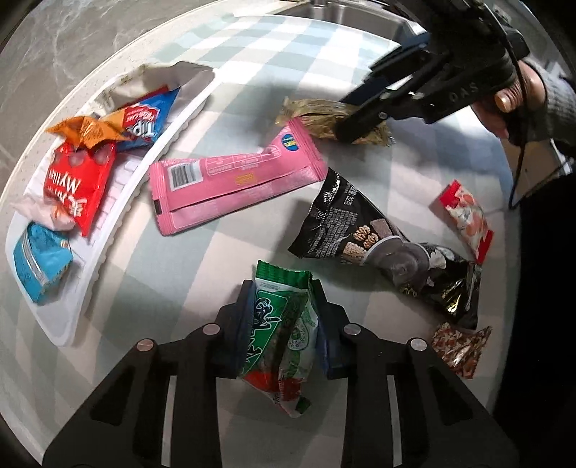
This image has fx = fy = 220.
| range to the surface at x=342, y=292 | 12.5 cm |
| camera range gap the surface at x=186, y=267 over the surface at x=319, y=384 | 2.4 cm |
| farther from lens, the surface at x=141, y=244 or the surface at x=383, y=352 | The surface at x=141, y=244 |
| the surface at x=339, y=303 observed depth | 12.3 cm |
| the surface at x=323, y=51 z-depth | 23.9 cm |
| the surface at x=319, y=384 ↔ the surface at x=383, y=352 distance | 6.0 cm |
